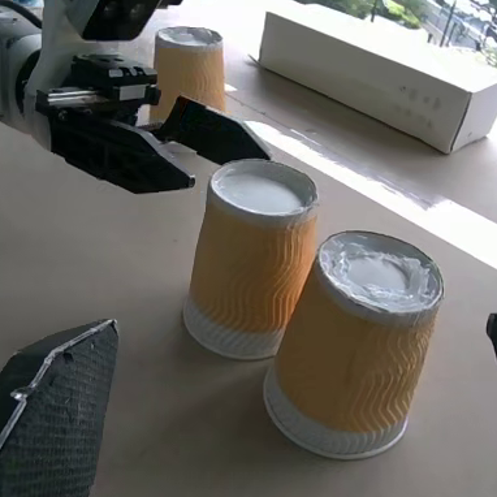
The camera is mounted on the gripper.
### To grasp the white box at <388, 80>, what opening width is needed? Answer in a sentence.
My estimate is 10.0 cm.

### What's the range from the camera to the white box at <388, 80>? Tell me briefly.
51.3 cm.

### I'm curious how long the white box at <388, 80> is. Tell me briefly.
Estimated 27.9 cm.

